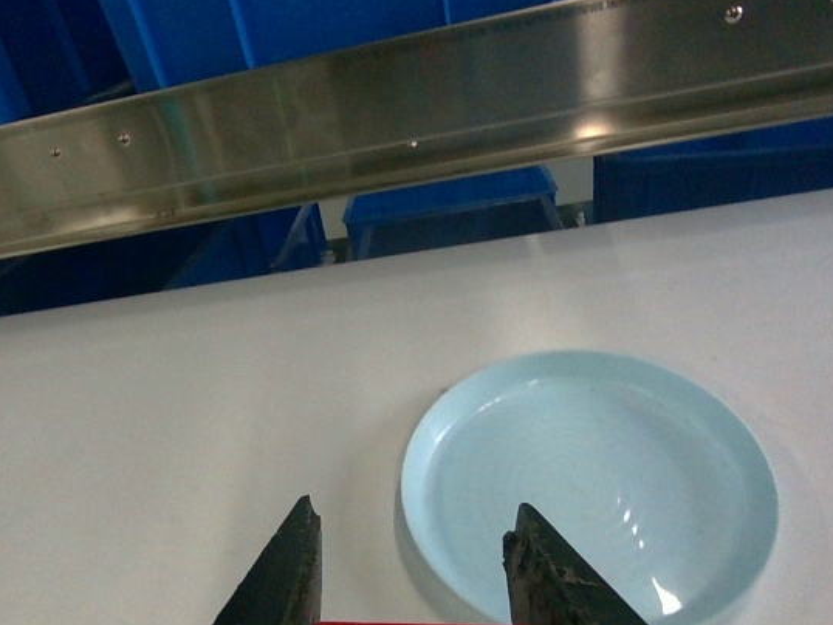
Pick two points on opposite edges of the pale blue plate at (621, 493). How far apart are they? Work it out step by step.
Real size ≈ 18.2 cm
Opposite edges: (401, 474), (778, 507)
Size in pixels = sqrt((778 - 401)^2 + (507 - 474)^2) = 378 px
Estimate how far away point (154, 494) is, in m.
0.40
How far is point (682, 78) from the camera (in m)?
0.40
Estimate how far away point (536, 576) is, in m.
0.08
